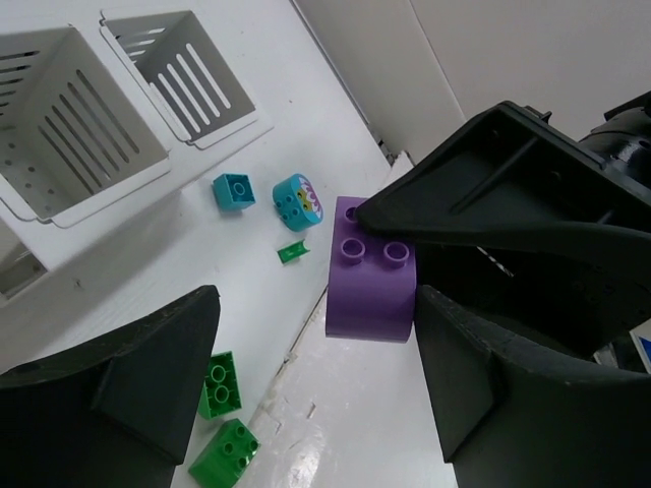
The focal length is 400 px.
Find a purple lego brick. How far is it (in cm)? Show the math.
Location: (371, 284)
Edge pixels: (330, 266), (415, 272)
Apparent size = √((415 − 330)² + (272 − 266)²) = 85 px
Actual size ≈ 3.0 cm
Distance from the camera = focal length × actual size / apparent size = 400 × 3.0 / 85 = 14.1 cm
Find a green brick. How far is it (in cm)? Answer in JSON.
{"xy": [220, 393], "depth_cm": 32.3}
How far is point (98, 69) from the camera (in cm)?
20.1
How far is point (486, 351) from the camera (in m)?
0.083
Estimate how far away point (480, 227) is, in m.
0.144
